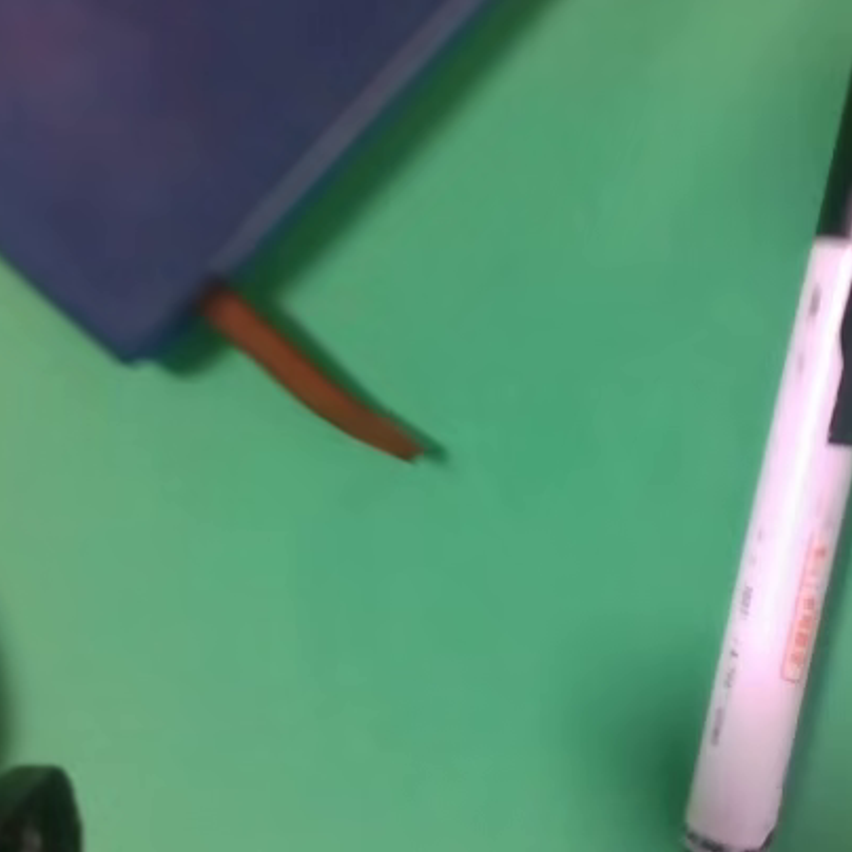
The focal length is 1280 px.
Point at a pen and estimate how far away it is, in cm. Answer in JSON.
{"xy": [800, 488], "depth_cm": 22.2}
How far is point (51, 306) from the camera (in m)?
0.231
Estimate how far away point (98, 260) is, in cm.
22.2
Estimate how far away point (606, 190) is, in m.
0.231
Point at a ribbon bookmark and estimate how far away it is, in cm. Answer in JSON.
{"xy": [306, 380], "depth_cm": 22.2}
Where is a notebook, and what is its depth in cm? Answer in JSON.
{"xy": [125, 127], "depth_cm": 22.0}
